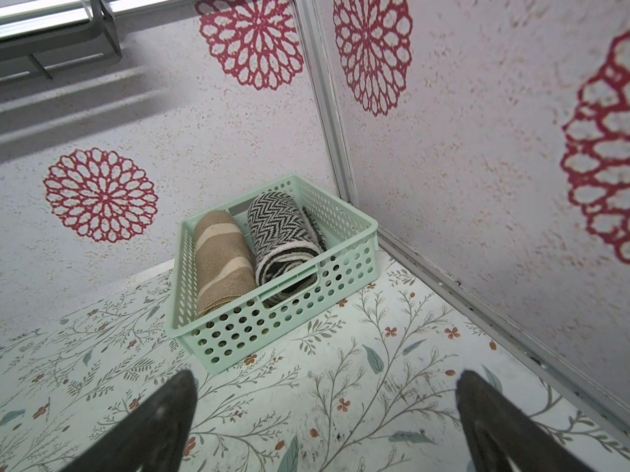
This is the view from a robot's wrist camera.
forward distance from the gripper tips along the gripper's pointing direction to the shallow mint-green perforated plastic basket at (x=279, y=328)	7.0 inches
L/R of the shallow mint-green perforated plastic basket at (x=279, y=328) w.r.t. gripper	left
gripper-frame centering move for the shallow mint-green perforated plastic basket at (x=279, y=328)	left 2.4 inches / down 5.9 inches
